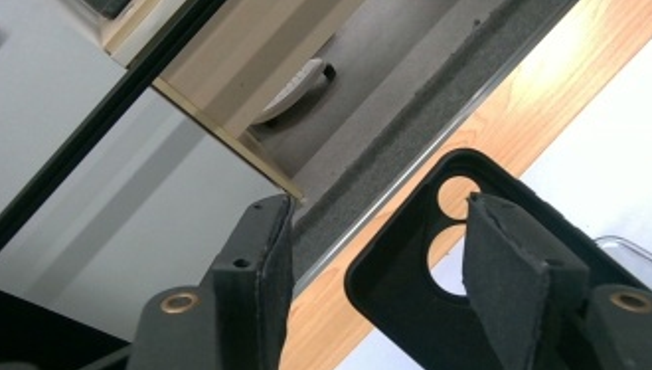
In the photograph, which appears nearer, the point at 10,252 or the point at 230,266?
the point at 230,266

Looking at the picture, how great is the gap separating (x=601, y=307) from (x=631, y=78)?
11.26 inches

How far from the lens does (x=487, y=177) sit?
0.170 metres

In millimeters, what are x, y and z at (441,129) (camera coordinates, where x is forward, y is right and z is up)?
(1275, 345, 164)

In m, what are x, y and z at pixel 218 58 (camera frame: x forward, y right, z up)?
(1.194, -0.293, 0.345)

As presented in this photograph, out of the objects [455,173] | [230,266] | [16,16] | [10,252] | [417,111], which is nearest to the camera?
[230,266]

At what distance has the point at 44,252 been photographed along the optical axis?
46.38 inches

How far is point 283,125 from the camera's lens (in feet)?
6.085

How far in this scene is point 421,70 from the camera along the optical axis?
1.484 m

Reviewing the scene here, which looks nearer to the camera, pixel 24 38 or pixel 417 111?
pixel 24 38

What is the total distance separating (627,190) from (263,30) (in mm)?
1118

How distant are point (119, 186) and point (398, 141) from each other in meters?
0.826

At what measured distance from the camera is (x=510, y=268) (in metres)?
0.079

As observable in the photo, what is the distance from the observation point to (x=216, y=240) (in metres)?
1.397

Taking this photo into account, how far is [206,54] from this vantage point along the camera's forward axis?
3.857 feet

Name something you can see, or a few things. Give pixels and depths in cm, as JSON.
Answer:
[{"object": "case", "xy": [411, 293], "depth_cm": 17.0}]

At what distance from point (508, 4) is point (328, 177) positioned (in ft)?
2.668

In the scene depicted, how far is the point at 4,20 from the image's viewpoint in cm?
94.0
